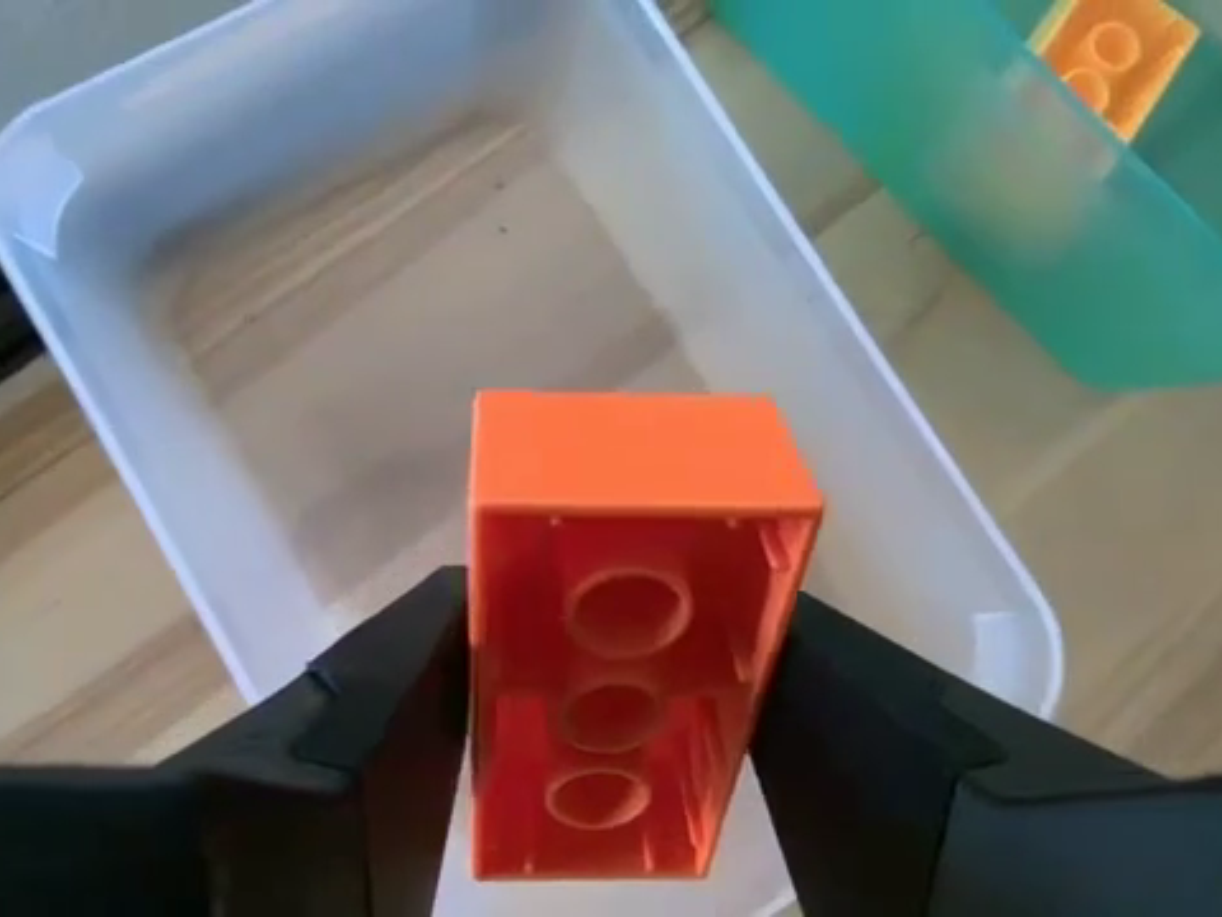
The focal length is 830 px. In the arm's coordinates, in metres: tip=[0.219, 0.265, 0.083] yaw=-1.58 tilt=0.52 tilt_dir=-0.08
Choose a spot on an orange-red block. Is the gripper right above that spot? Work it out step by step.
Orange-red block: pixel (642, 492)
Going straight down, the gripper lands at: (613, 610)
Error right in the image ≈ -0.001 m
Error up in the image ≈ 0.011 m
Image right, in the arm's axes = (cos(yaw), sin(yaw)) = (cos(-1.58), sin(-1.58)) = (-0.009, -1.000)
Image up, in the arm's axes = (-sin(yaw), cos(yaw)) = (1.000, -0.009)
Move = error right · image right + error up · image up = -0.001 · (-0.009, -1.000) + 0.011 · (1.000, -0.009) = (0.011, 0.001) m
Goal = tip + move = (0.219, 0.265) + (0.011, 0.001) = (0.230, 0.266) m
Length of the move = √(0.011² + 0.001²) = 0.011 m
Lined up (within 0.02 m)? 0.011 < 0.02, so yes
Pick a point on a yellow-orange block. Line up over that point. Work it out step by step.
Yellow-orange block: pixel (1111, 42)
Going straight down, the gripper lands at: (613, 610)
Error right in the image ≈ 0.139 m
Error up in the image ≈ 0.141 m
Image right, in the arm's axes = (cos(yaw), sin(yaw)) = (cos(-1.58), sin(-1.58)) = (-0.009, -1.000)
Image up, in the arm's axes = (-sin(yaw), cos(yaw)) = (1.000, -0.009)
Move = error right · image right + error up · image up = 0.139 · (-0.009, -1.000) + 0.141 · (1.000, -0.009) = (0.140, -0.140) m
Goal = tip + move = (0.219, 0.265) + (0.140, -0.140) = (0.359, 0.125) m
Length of the move = √(0.140² + (-0.140)²) = 0.198 m
Lined up to begin with (within 0.02 m)? 0.198 ≥ 0.02, so no
